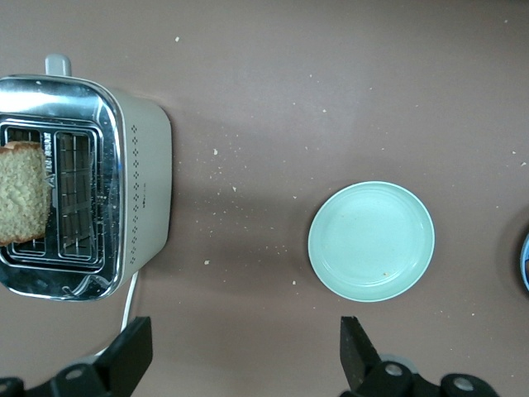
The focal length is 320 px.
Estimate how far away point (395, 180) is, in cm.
51.0
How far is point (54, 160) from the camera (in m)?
0.337
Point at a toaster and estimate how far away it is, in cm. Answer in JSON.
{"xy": [103, 138], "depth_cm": 33.0}
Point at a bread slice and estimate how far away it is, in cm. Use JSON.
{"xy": [25, 189], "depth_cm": 33.7}
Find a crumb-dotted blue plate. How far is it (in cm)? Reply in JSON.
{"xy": [372, 235], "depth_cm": 52.3}
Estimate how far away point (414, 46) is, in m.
0.474
